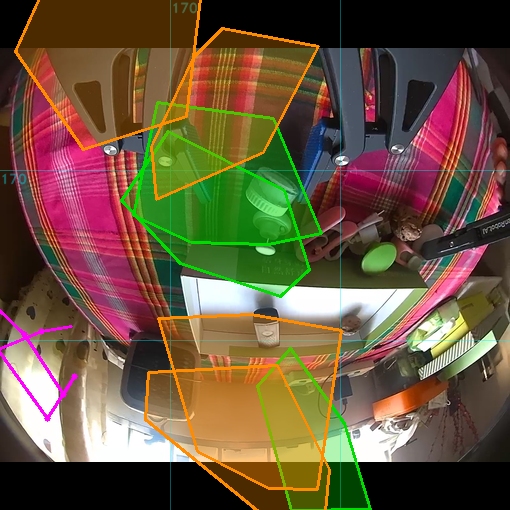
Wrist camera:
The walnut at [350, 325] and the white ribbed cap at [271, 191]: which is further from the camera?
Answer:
walnut
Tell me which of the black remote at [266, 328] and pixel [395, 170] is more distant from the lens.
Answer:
black remote at [266, 328]
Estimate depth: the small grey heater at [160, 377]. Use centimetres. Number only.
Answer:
20.6
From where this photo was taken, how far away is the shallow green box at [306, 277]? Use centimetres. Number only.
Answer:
13.6
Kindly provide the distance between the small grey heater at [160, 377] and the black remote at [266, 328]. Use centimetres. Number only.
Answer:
17.3
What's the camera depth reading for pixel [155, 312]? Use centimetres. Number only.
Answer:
21.8
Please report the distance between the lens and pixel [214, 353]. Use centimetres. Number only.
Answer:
21.3
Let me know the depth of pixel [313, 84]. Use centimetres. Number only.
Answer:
8.1
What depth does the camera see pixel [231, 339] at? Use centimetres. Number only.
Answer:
23.1
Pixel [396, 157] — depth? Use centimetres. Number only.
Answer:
10.5
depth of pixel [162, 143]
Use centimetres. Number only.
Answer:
6.4
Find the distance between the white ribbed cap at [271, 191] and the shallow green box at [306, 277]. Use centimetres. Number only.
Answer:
6.7
